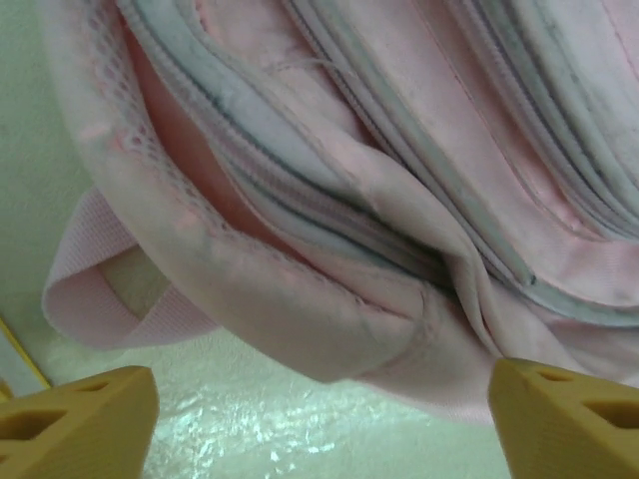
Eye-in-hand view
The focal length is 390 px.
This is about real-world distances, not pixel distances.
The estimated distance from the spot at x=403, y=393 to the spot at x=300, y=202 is 0.058 m.
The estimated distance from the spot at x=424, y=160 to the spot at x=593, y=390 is 0.057 m.
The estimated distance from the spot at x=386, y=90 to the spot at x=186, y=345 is 0.110 m.
